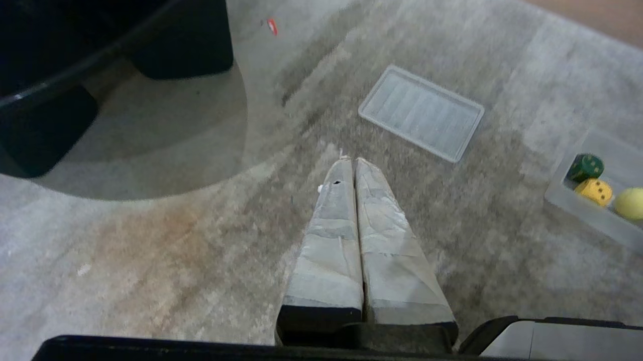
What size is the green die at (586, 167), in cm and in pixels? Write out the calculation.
Physical size: about 6.2 cm
Opposite edges: (580, 182), (593, 155)
Apparent size = sqrt((593 - 580)^2 + (182 - 155)^2) = 30 px
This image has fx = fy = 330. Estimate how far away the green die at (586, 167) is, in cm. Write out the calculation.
Distance = focal length * physical size / apparent size = 330 * 6.2 / 30 = 68.2 cm
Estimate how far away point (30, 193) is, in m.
0.751
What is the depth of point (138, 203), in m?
0.734
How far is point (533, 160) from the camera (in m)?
0.755
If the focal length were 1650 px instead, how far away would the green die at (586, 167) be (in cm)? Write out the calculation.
Distance = focal length * physical size / apparent size = 1650 * 6.2 / 30 = 341.0 cm
